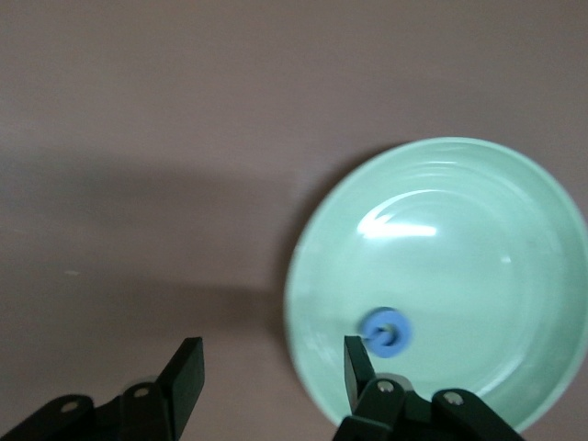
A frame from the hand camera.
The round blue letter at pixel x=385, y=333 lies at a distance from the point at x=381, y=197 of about 8.7 cm.
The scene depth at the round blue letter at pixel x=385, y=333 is 22.8 cm.
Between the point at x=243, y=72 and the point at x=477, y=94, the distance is 15.4 cm.
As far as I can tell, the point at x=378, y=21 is 22.4 cm from the camera.
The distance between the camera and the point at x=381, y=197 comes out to 22.0 cm.
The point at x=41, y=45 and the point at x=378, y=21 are 19.9 cm apart.
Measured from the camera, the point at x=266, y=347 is 22.6 cm away.
